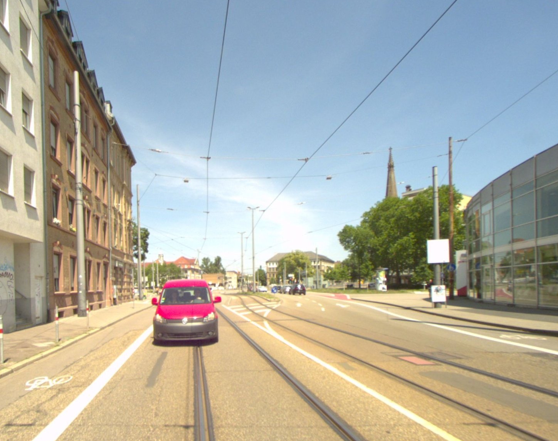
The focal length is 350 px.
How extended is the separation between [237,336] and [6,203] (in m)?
8.72

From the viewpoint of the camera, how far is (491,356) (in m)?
8.52

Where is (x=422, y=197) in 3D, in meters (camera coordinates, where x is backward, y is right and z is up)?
(-70.97, 23.39, 3.20)

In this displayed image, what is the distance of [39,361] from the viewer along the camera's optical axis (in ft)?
22.7

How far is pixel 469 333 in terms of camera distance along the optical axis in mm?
12611

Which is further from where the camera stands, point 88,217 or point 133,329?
point 88,217

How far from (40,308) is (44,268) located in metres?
1.84

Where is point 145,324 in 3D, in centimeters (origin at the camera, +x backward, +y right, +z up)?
(-1448, -605, -459)

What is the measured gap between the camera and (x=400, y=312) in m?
21.6

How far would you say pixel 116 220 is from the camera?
28.3 meters

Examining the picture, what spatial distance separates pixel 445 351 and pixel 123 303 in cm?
2710

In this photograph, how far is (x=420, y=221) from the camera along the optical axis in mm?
72779

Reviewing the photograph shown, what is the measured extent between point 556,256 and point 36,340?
76.7 feet

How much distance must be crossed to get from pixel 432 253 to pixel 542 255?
4670 mm

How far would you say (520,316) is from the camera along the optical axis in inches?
687

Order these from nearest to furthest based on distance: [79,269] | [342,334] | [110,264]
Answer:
[342,334] < [79,269] < [110,264]

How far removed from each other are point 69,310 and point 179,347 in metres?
10.9

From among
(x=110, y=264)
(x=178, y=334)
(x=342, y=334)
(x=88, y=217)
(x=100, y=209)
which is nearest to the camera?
(x=178, y=334)

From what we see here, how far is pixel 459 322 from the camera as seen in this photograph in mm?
15801

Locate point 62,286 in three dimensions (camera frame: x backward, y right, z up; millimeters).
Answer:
(-15402, -10877, -3107)

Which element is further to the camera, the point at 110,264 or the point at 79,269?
the point at 110,264

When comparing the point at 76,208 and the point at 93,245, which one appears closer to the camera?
the point at 76,208

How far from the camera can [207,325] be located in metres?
8.66
